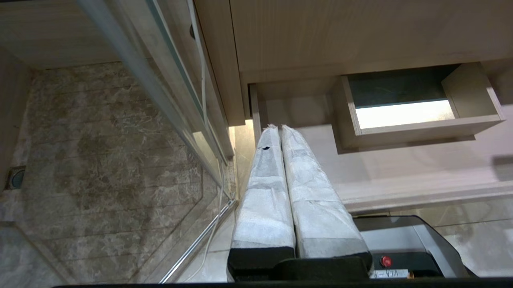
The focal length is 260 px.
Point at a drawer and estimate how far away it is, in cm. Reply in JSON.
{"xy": [423, 105], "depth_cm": 84.3}
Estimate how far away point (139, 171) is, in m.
1.01
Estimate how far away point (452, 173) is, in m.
0.76
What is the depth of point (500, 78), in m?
0.86
